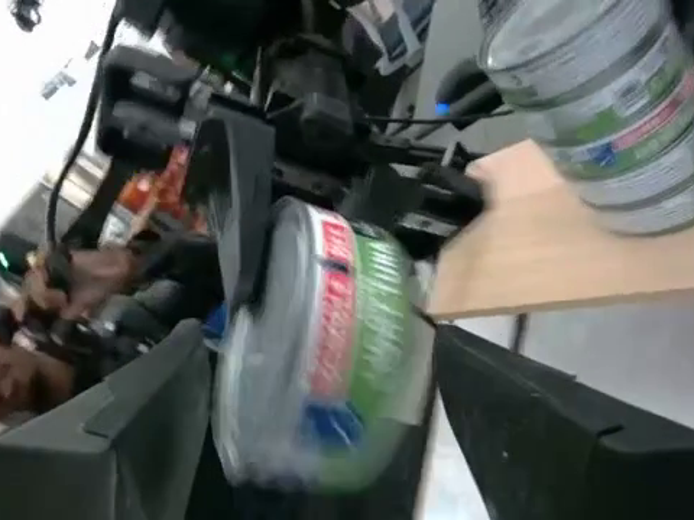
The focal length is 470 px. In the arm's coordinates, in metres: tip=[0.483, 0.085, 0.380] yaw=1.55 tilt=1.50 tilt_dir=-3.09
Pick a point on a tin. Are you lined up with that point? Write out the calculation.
Tin: pixel (318, 340)
Where the gripper would land if it went straight down: below the picture
Gap right in the picture ≈ -0.010 m
Gap up in the picture ≈ 0.022 m
Picture right, in the arm's axes = (cos(yaw), sin(yaw)) = (cos(1.55), sin(1.55)) = (0.021, 1.000)
Picture up, in the arm's axes = (-sin(yaw), cos(yaw)) = (-1.000, 0.021)
Move = gap right * picture right + gap up * picture up = -0.010 * (0.021, 1.000) + 0.022 * (-1.000, 0.021) = (-0.022, -0.010) m
New position = tip + move = (0.483, 0.085) + (-0.022, -0.010) = (0.461, 0.075) m
Length of the move = sqrt((-0.022)^2 + (-0.010)^2) = 0.024 m
Lined up (within 0.02 m)? 0.024 >= 0.02, so no
